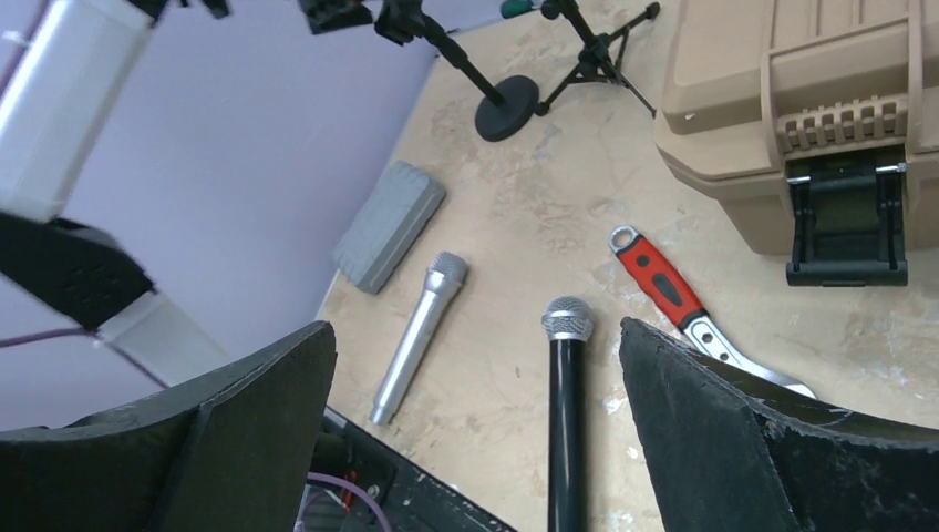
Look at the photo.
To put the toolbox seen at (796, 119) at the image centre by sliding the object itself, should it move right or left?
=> Left
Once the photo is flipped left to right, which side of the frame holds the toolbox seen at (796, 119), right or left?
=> Left
